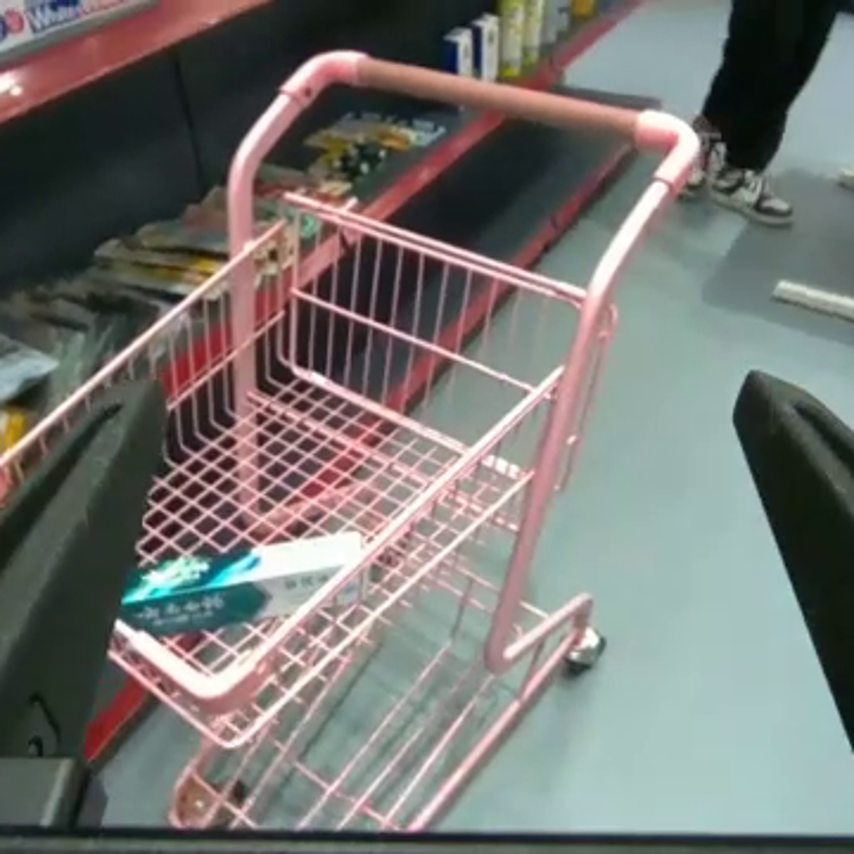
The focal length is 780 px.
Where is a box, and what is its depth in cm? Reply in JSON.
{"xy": [195, 594], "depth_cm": 62.8}
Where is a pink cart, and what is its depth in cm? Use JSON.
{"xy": [354, 698], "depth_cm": 123.8}
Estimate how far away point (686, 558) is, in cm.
135.6
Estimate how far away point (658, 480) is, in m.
1.471
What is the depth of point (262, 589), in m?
0.641
